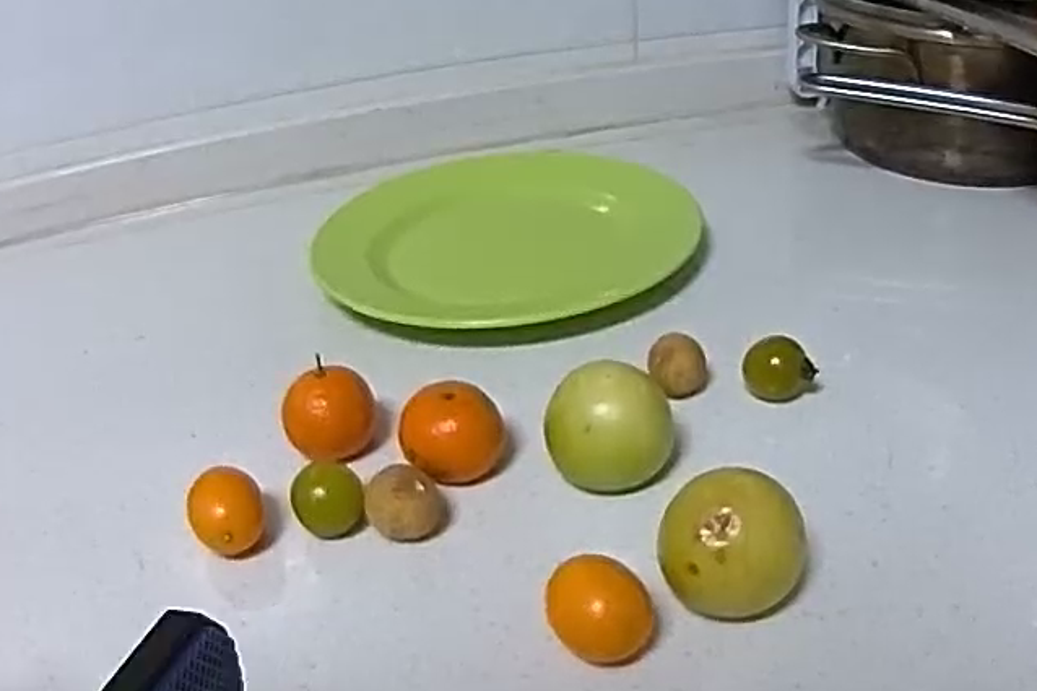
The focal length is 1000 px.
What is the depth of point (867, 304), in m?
0.505
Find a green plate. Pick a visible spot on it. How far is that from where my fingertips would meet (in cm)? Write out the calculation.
Where the fingertips would meet: pixel (661, 594), depth: about 12.9 cm
Green plate: pixel (490, 238), depth: about 57.3 cm
Forward = object depth - fingertip depth = 57.3 - 12.9 = 44.4 cm
Right of the fingertips: about -9.5 cm
Down from the fingertips: about -8.3 cm
Distance = sqrt(forward^2 + right^2 + down^2) = sqrt(44.4^2 + (-9.5)^2 + (-8.3)^2) = 46.2 cm
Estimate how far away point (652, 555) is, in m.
0.351
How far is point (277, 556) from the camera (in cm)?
35.1
